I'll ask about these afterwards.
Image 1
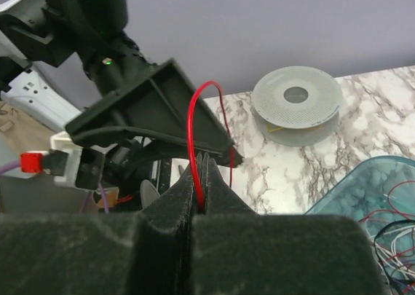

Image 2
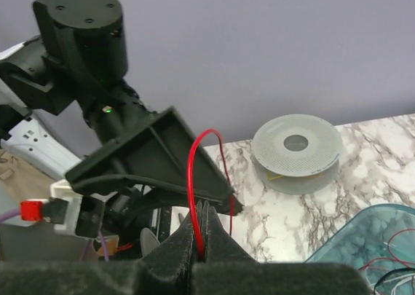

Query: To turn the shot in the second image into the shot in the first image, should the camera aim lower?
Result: yes
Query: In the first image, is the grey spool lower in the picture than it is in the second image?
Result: no
